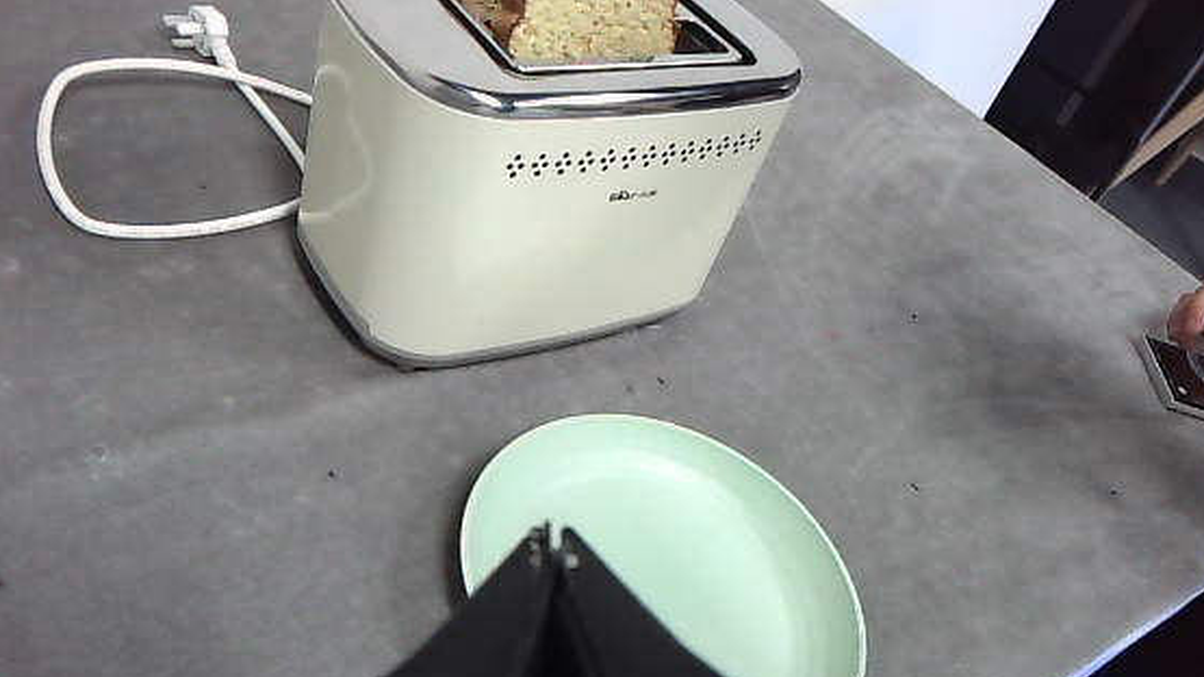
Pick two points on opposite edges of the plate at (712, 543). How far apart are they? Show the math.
Real span ≈ 20.0 cm
Opposite edges: (486, 467), (865, 637)
Apparent span = √((865 − 486)² + (637 − 467)²) = 415 px
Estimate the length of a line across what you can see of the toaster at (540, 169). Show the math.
Real span ≈ 24.8 cm
Opposite edges: (306, 147), (747, 189)
Apparent span = √((747 − 306)² + (189 − 147)²) = 443 px
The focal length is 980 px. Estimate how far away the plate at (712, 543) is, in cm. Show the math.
Depth = focal length × real span ÷ apparent span = 980 × 20.0 ÷ 415 = 47.2 cm
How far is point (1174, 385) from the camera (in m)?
0.750
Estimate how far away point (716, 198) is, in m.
0.560
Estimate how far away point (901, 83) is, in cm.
106.3
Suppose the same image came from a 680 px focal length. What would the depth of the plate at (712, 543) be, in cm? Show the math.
Depth = focal length × real span ÷ apparent span = 680 × 20.0 ÷ 415 = 32.8 cm
